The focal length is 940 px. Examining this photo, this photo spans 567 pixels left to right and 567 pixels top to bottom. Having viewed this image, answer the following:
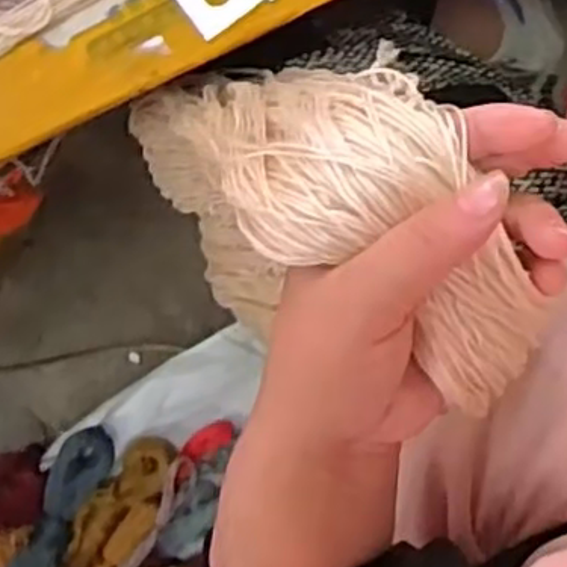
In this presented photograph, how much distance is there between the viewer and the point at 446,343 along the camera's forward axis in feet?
0.921

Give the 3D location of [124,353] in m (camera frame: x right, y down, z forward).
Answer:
(-0.170, 0.072, 1.067)

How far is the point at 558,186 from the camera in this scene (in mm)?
433

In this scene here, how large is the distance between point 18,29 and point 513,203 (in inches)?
8.82

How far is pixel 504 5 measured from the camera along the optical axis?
2.556 ft

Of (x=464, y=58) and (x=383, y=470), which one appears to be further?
(x=464, y=58)

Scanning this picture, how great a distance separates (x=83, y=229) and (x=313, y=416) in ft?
2.601

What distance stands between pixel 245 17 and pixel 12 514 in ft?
2.776

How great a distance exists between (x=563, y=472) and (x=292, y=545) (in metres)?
0.099

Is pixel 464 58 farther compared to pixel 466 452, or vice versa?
pixel 464 58

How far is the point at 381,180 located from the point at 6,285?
88.9cm

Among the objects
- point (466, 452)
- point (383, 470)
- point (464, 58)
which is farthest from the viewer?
point (464, 58)

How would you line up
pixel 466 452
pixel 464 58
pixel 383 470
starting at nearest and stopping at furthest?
pixel 383 470, pixel 466 452, pixel 464 58

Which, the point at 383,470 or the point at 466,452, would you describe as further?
the point at 466,452

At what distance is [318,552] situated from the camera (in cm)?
31.4

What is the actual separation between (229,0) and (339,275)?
0.521 ft

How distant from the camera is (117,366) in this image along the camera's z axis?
107.6cm

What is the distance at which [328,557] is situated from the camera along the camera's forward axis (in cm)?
31.6

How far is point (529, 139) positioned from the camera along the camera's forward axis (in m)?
0.265

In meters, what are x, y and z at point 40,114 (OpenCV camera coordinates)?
(-0.103, -0.073, 0.409)

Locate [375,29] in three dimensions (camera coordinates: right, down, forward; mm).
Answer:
(50, -138, 500)

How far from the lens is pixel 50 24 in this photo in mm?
388

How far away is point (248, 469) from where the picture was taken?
31.0 centimetres
